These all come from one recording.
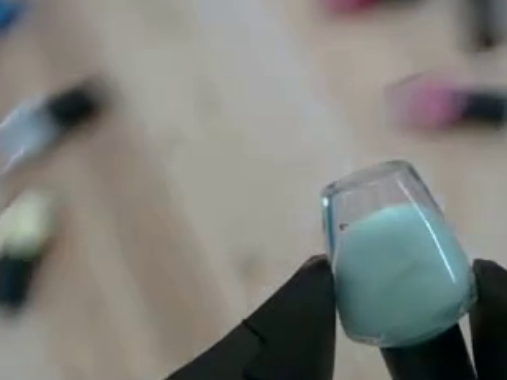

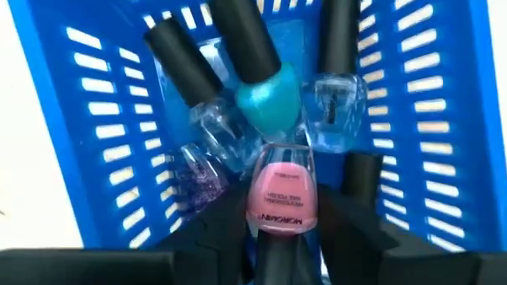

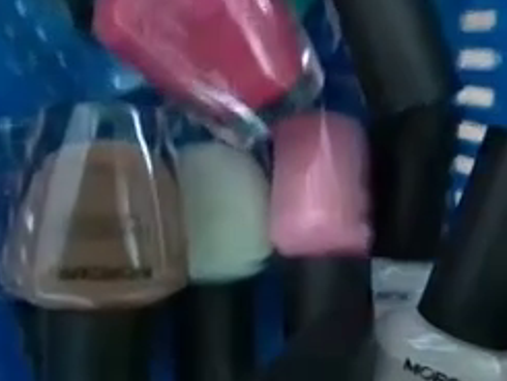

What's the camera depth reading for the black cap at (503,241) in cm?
9.1 centimetres

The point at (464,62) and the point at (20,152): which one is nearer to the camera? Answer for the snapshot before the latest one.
The point at (464,62)

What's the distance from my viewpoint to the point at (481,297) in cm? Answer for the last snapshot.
9.2 centimetres

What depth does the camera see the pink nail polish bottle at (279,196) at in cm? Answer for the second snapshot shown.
8.9 centimetres

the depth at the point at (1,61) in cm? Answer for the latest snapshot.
12.4 centimetres

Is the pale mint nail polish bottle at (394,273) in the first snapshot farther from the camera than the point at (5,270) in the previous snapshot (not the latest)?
Yes

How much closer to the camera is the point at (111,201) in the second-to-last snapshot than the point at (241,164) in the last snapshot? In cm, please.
3.1 centimetres

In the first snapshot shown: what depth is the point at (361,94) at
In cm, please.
27.6 centimetres

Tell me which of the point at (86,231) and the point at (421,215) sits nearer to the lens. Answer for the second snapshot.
The point at (86,231)

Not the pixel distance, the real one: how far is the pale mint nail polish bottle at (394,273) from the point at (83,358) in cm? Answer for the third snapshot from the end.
21.7 centimetres

